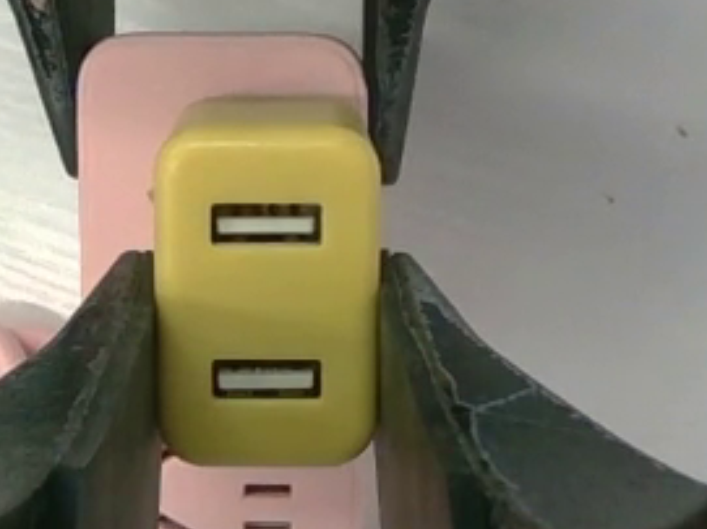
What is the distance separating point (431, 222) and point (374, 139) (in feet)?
0.214

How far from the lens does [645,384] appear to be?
24.3 centimetres

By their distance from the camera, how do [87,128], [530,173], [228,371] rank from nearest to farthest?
[228,371], [87,128], [530,173]

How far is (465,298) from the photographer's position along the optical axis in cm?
24.2

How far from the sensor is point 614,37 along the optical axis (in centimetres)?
23.7

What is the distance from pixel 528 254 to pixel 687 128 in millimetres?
42

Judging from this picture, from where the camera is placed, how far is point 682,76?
23.8 cm

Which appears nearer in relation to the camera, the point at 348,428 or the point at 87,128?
the point at 348,428

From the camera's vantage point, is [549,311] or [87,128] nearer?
[87,128]

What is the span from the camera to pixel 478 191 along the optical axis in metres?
0.241

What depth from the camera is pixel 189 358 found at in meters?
0.128

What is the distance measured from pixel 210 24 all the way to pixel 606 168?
0.090 metres

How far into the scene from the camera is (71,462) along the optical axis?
0.081 metres

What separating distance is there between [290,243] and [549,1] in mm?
132

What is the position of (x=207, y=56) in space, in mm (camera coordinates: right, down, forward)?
(-22, -31, 163)

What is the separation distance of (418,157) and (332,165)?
11.7 centimetres

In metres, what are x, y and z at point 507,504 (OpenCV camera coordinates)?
(0.009, 0.014, 0.070)

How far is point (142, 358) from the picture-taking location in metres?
0.114

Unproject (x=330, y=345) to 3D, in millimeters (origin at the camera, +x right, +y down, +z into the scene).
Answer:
(-3, 9, 129)

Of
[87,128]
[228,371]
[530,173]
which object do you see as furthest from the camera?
[530,173]

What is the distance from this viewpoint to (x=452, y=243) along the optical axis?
0.242 m

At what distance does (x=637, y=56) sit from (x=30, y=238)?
0.136 m
